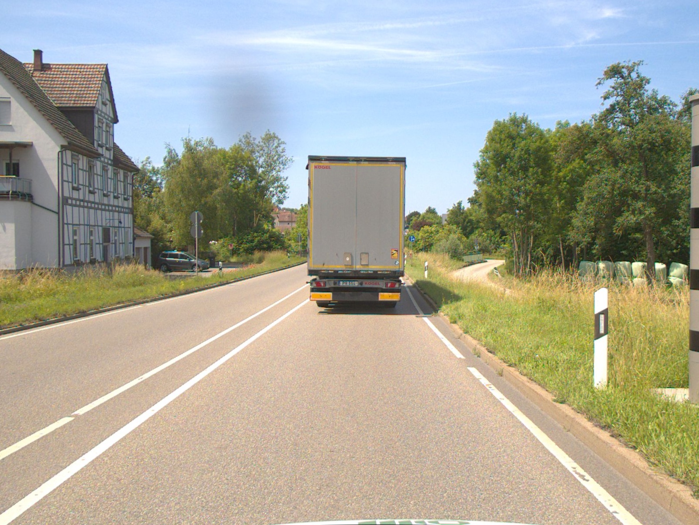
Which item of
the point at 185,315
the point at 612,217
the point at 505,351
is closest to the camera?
the point at 505,351

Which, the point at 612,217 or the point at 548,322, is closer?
the point at 548,322

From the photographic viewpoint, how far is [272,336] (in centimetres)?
1343

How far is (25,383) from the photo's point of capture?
333 inches

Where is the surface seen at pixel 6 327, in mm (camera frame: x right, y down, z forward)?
(-6451, 1175, 13546)

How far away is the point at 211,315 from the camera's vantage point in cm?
1779

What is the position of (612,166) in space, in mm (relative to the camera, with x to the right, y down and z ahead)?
(17786, -6197, 47022)

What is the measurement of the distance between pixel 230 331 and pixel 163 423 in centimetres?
771

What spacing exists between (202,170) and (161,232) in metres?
9.93

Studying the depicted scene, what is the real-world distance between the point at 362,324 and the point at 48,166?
3216cm

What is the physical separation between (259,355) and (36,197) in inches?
1399

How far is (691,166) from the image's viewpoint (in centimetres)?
3452

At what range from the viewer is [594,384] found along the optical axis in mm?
6930

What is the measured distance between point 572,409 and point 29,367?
23.6 ft

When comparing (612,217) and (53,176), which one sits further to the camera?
(612,217)

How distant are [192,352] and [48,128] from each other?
3509 centimetres

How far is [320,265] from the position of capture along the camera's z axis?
1793 centimetres

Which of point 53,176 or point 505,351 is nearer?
point 505,351

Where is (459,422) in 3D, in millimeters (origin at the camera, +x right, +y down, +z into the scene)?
(1025, 1413, 6512)

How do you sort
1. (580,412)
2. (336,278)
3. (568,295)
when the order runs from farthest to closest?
(336,278) > (568,295) > (580,412)

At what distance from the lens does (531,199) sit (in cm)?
5509

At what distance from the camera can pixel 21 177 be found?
41174 mm

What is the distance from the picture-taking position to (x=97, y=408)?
714cm
